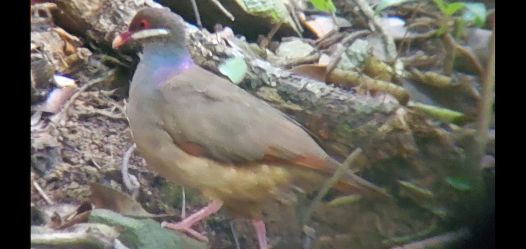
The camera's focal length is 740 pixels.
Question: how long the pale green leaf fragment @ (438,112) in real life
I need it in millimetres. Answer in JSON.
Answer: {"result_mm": 47}

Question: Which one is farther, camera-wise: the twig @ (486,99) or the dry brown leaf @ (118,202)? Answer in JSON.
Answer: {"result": "twig"}

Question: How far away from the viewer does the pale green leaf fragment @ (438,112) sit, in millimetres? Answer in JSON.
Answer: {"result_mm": 637}

